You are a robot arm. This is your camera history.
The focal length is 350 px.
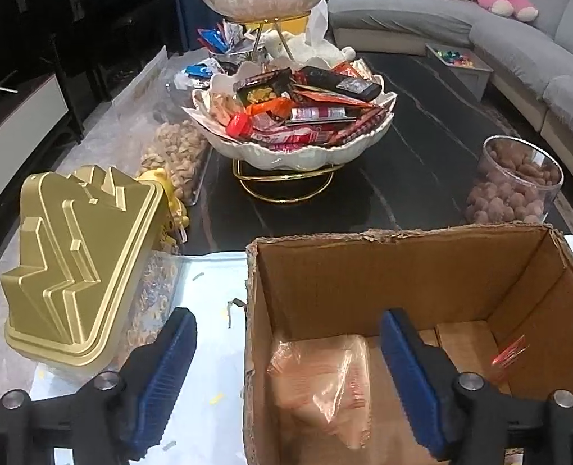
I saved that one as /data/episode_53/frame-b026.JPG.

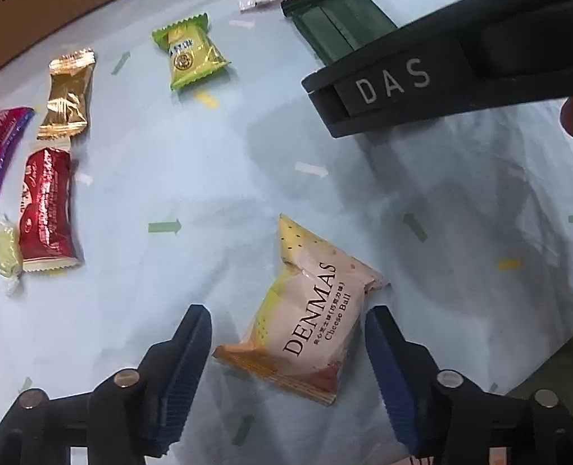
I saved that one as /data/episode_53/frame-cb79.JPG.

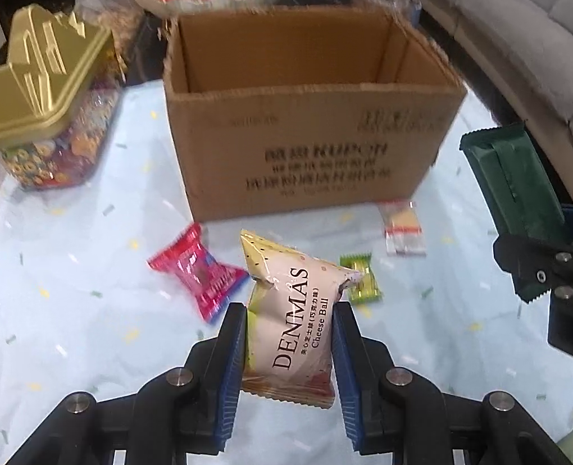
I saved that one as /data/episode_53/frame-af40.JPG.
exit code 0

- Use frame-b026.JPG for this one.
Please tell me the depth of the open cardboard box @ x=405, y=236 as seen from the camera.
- Its depth is about 21.4 cm.
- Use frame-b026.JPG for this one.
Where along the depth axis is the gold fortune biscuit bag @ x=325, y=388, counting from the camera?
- About 26.7 cm.
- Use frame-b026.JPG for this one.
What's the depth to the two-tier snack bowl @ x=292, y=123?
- About 39.6 cm from the camera.
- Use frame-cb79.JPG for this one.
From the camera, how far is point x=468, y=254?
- 14.4 cm, roughly.
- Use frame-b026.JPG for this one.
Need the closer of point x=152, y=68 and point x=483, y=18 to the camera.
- Going with point x=152, y=68.
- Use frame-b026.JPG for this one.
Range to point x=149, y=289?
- Looks like 30.6 cm.
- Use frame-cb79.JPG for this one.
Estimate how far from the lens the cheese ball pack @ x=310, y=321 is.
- Its depth is about 11.2 cm.
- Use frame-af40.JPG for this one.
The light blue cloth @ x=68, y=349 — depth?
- 25.3 cm.
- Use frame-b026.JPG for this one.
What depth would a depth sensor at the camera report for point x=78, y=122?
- Point x=78, y=122 sits about 138.4 cm away.
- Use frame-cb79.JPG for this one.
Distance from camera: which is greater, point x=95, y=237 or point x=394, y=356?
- Point x=95, y=237 is farther.
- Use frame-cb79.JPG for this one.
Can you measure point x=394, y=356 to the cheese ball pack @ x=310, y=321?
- My estimate is 3.3 cm.
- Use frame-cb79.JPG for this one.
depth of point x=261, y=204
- The depth is 14.6 cm.
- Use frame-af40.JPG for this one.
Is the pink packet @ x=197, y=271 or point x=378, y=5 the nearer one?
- The pink packet @ x=197, y=271 is nearer the lens.
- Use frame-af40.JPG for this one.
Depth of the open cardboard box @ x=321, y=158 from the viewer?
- It's roughly 27.5 cm from the lens.
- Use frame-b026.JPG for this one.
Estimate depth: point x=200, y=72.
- It's 60.6 cm away.
